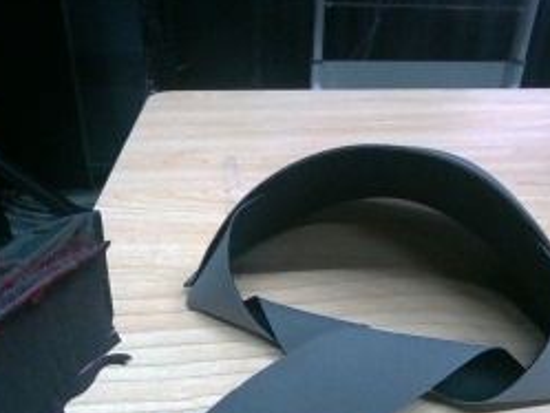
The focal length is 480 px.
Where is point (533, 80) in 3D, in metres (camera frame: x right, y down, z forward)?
(1.175, -0.572, 2.130)

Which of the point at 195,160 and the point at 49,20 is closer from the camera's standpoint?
the point at 195,160

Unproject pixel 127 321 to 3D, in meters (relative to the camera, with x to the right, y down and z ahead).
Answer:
(-0.060, 0.047, 0.198)

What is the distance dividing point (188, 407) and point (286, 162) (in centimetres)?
21.5

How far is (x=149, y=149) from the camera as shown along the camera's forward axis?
1.212 ft

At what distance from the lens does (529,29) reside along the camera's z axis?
1651mm

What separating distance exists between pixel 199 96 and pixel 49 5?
1.068m

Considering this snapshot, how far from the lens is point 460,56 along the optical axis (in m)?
1.995

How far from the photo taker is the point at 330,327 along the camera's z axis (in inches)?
6.96

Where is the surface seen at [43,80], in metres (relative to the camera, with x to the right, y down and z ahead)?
(-0.670, -0.365, 1.424)

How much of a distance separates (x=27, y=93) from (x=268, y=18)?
0.772 metres

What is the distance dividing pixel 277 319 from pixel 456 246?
115 mm

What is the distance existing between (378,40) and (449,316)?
1.901 meters

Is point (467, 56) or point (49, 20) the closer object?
point (49, 20)

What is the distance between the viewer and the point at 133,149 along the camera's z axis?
36.9cm

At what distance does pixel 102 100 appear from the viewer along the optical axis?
4.839 ft

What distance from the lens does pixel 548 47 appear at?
2.068 m

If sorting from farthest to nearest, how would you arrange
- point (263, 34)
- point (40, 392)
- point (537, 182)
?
point (263, 34), point (537, 182), point (40, 392)

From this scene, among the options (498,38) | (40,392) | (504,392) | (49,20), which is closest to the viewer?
(40,392)

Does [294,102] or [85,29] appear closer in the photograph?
[294,102]

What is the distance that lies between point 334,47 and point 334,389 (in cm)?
191.8

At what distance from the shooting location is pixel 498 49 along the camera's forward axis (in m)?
1.989

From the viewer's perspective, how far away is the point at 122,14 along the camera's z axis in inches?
53.76
